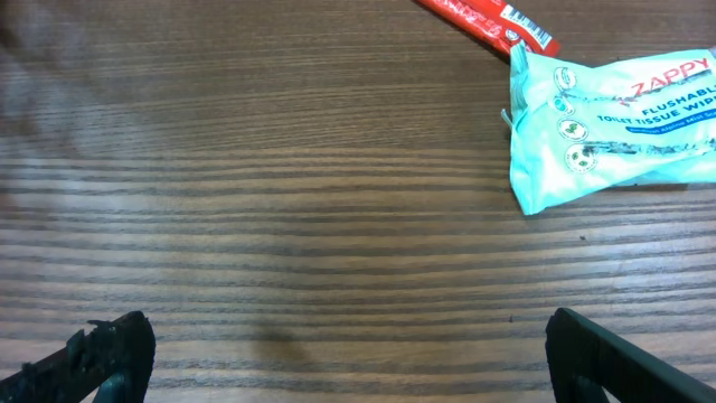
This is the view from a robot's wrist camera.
How far past the fingertips, in the pointing direction, is the teal wipes packet, in cm? Return JSON.
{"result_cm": 10.3}
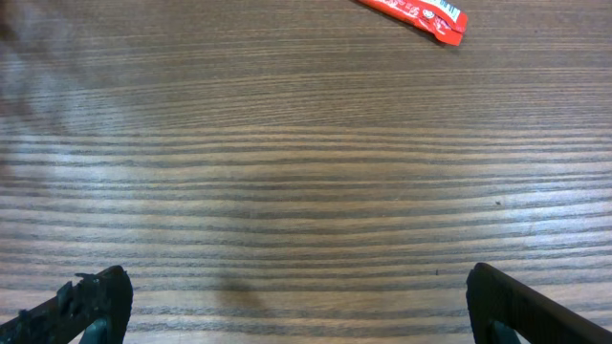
How far past the fingertips, in the pointing direction, is the red wrapper, in cm? Return JSON.
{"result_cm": 16.0}
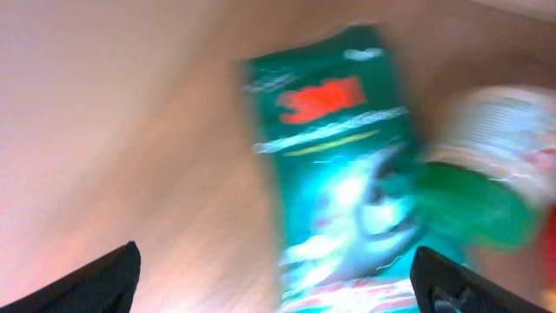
How far past the fingertips, in the pointing direction, is the packet at (339, 143), in cm? Return JSON.
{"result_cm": 15.0}
